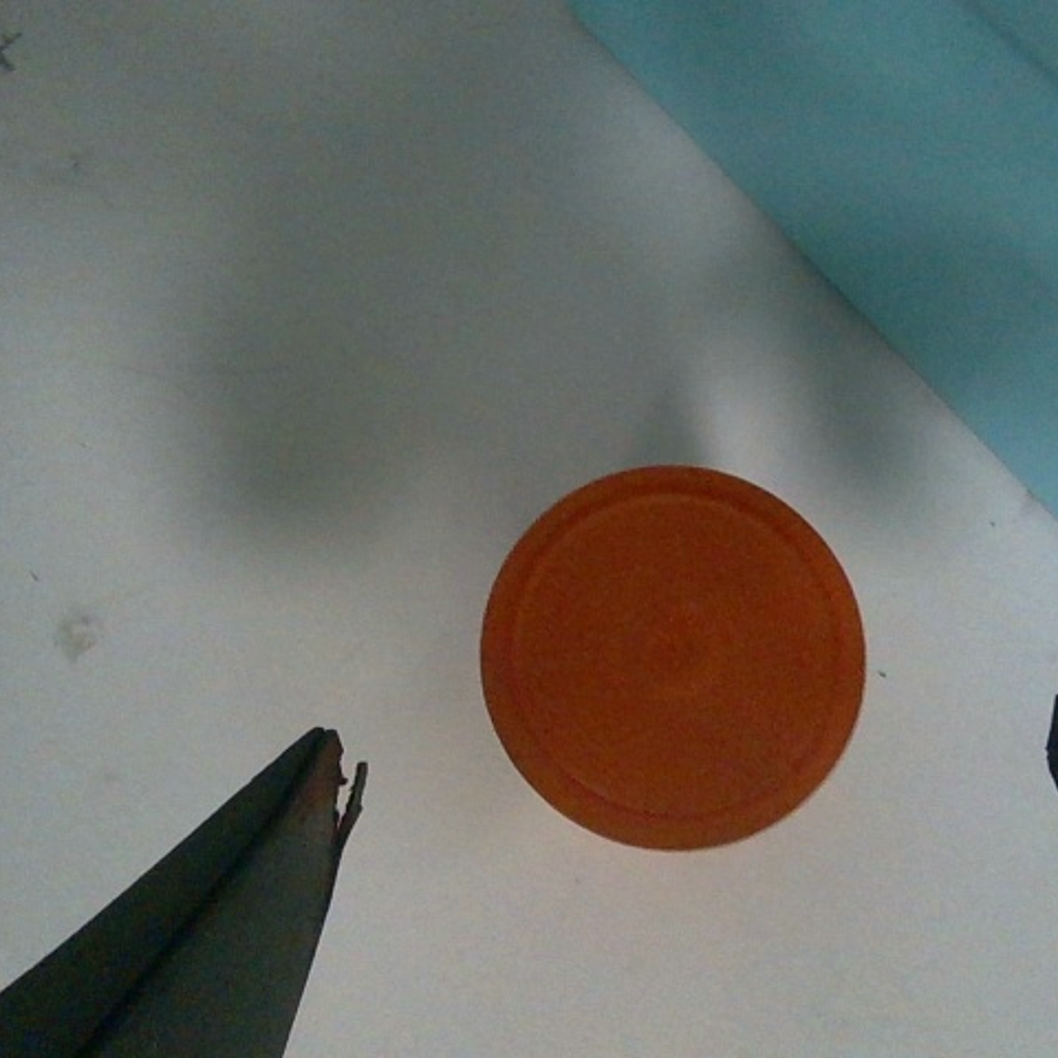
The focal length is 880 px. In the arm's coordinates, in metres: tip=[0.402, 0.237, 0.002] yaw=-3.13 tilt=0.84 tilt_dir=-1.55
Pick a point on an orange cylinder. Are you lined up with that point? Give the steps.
Orange cylinder: pixel (675, 653)
Spot straight below the gripper: (658, 737)
Error right in the image ≈ 0.002 m
Error up in the image ≈ 0.009 m
Image right, in the arm's axes = (cos(yaw), sin(yaw)) = (cos(-3.13), sin(-3.13)) = (-1.000, -0.012)
Image up, in the arm's axes = (-sin(yaw), cos(yaw)) = (0.012, -1.000)
Move = error right * image right + error up * image up = 0.002 * (-1.000, -0.012) + 0.009 * (0.012, -1.000) = (-0.002, -0.009) m
New position = tip + move = (0.402, 0.237) + (-0.002, -0.009) = (0.400, 0.228) m
Length of the move = sqrt((-0.002)^2 + (-0.009)^2) = 0.009 m
Lined up (within 0.02 m)? 0.009 < 0.02, so yes
